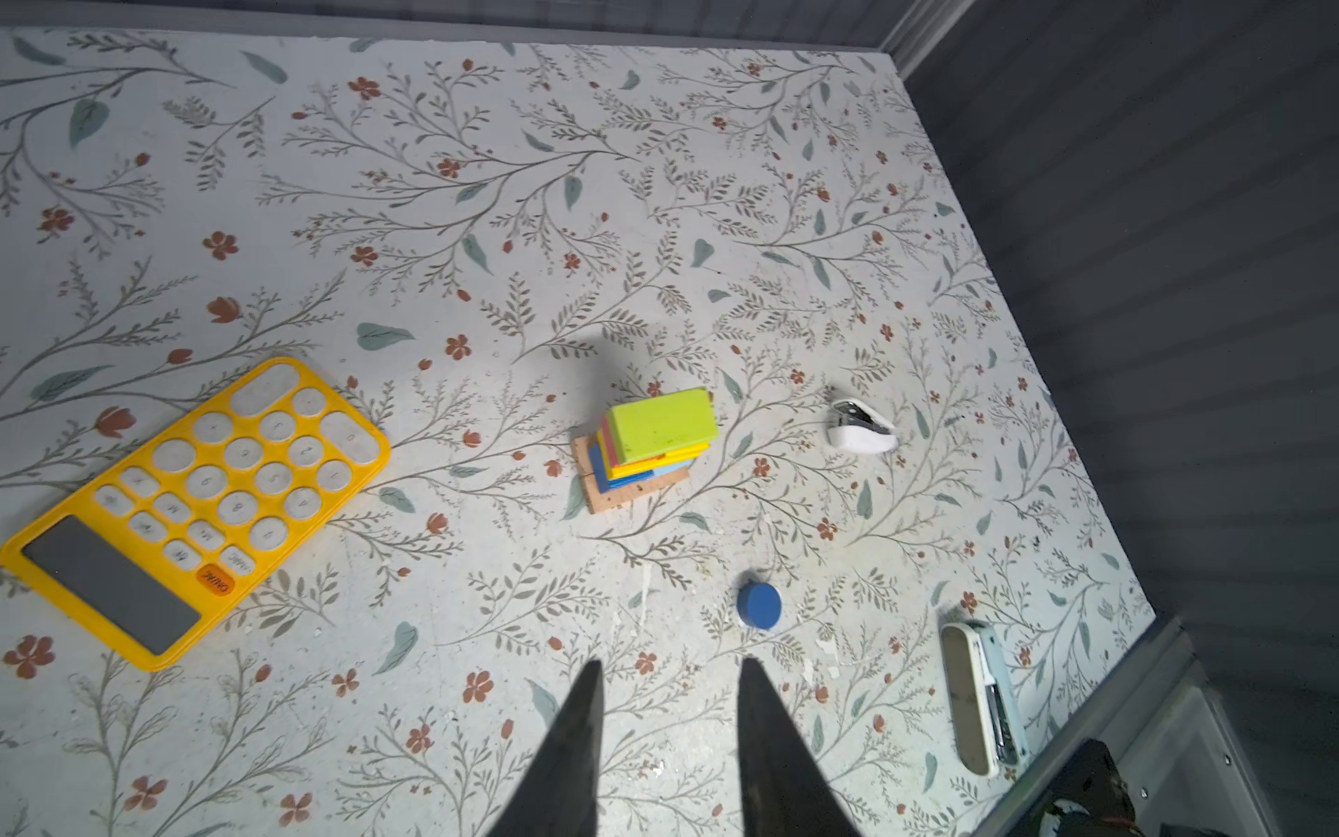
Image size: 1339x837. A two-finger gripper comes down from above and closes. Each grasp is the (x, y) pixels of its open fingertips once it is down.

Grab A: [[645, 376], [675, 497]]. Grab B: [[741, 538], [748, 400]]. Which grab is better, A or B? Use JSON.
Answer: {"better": "A", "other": "misses"}

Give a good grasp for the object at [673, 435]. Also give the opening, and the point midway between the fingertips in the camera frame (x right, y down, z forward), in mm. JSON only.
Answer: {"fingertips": [[631, 513], [656, 369]], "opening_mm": 88, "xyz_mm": [-16, 11, 292]}

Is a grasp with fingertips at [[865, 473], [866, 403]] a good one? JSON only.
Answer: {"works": true}

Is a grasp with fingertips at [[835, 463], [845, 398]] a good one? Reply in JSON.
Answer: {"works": true}

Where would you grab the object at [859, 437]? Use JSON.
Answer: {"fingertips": [[852, 480], [865, 398]]}

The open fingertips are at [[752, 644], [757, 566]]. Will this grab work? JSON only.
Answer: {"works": true}

